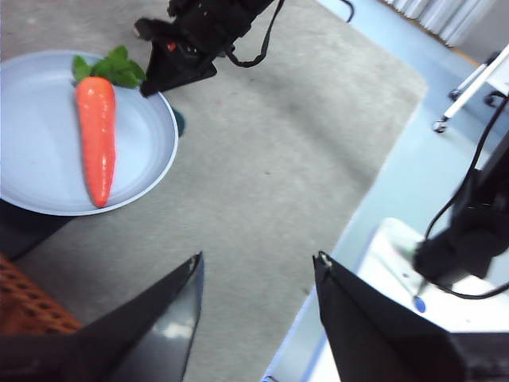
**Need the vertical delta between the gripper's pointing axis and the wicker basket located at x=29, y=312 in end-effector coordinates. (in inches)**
Around 3.8 inches down, I think.

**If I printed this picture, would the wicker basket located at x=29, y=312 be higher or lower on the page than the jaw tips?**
In the picture, the wicker basket located at x=29, y=312 appears lower than the jaw tips.

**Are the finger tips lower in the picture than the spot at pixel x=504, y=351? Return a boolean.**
False.

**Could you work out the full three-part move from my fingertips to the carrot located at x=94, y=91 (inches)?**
Estimate: 7.3 inches left, 1.4 inches up and 11.9 inches forward.

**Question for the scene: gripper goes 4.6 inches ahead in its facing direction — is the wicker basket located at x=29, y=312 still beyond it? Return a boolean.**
False

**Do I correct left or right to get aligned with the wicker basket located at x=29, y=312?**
For the wicker basket located at x=29, y=312, it's left.

